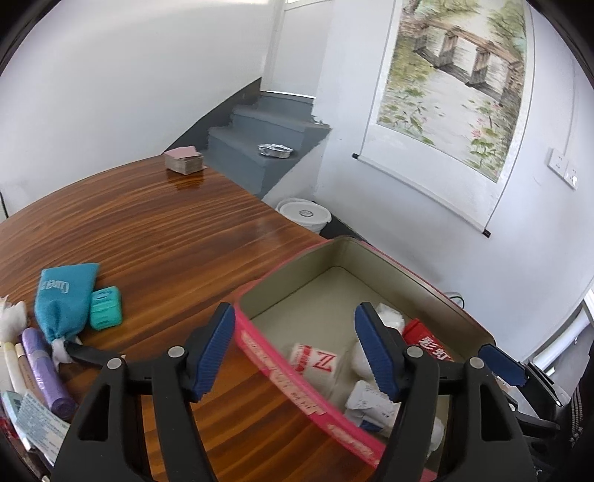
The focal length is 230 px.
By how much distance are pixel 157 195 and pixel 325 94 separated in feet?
4.051

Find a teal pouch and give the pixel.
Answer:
(65, 293)

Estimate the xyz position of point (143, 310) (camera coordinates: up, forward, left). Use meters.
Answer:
(-0.069, 0.208, 0.165)

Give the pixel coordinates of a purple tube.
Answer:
(45,371)

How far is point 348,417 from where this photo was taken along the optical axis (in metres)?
0.146

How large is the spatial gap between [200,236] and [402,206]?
39.78 inches

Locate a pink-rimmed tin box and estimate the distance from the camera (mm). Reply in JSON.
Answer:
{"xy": [282, 375], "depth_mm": 147}

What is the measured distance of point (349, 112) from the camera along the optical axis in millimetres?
1079

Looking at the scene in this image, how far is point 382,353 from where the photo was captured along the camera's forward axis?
76 millimetres

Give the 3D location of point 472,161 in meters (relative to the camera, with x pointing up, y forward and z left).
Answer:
(0.361, 0.678, -0.745)

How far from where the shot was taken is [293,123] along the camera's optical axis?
1.209 meters

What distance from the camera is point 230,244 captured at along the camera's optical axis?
0.318 m

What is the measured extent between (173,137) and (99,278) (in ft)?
5.525

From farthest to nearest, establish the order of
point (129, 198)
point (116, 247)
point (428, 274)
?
1. point (428, 274)
2. point (129, 198)
3. point (116, 247)

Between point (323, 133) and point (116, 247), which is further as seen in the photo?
point (323, 133)

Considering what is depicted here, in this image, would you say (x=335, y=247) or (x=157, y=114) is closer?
(x=335, y=247)

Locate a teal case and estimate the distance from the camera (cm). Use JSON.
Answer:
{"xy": [106, 308], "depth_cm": 17.9}

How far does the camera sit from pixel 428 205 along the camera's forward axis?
0.921 meters

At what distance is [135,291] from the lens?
224mm

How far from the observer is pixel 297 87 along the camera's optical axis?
1.385 meters

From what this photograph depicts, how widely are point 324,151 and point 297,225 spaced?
43.76 inches
